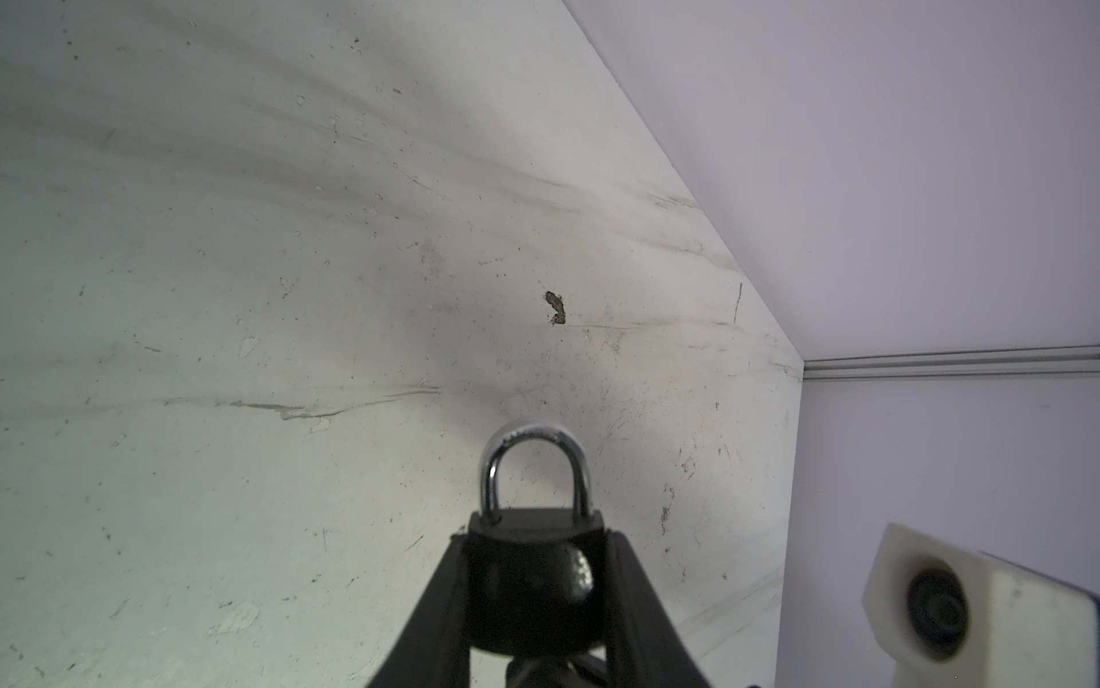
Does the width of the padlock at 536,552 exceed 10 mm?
yes
